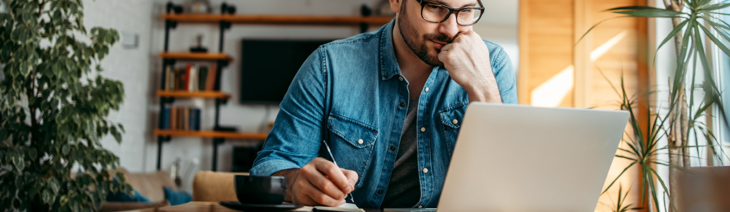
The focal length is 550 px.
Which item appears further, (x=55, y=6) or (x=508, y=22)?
(x=508, y=22)

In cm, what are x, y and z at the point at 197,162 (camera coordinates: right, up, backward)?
(-162, -55, -531)

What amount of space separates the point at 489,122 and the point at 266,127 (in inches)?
187

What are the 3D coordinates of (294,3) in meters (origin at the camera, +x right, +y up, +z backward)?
(-0.70, 1.01, -5.40)

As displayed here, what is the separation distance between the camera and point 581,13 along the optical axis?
404 cm

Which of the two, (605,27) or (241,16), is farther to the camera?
(241,16)

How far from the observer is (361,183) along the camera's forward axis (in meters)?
1.24

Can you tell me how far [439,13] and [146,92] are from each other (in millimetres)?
4677

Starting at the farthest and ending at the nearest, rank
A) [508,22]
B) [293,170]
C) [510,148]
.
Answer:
[508,22] > [293,170] > [510,148]

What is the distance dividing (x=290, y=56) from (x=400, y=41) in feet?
12.9

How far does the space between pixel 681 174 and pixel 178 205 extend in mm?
765

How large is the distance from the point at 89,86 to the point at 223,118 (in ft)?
7.65

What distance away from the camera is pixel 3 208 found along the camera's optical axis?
275 centimetres

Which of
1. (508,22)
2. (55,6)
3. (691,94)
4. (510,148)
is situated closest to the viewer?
(510,148)

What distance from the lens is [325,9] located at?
211 inches

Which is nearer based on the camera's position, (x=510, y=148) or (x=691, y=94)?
(x=510, y=148)

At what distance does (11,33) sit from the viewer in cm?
275

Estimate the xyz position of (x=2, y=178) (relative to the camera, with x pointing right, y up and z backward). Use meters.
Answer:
(-1.82, -0.37, -2.77)

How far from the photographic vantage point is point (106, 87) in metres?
3.10

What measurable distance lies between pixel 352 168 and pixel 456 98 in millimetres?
298

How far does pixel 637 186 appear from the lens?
3808 millimetres

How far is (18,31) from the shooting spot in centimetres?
275

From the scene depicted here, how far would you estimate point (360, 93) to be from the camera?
1282 mm
